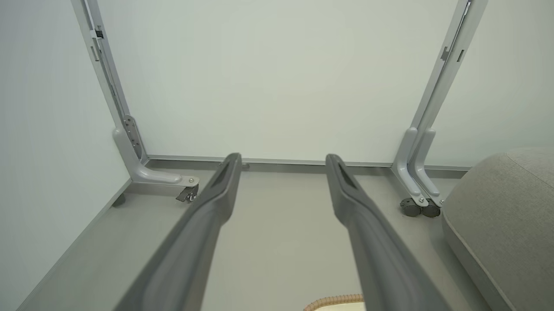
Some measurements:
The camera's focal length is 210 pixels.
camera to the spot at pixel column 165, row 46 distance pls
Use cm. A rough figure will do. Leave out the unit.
58
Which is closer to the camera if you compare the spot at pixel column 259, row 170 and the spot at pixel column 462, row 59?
spot at pixel column 462, row 59
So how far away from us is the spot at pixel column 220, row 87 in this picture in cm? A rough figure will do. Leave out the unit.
64
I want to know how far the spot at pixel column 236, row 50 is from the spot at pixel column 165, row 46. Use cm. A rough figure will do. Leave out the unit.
20
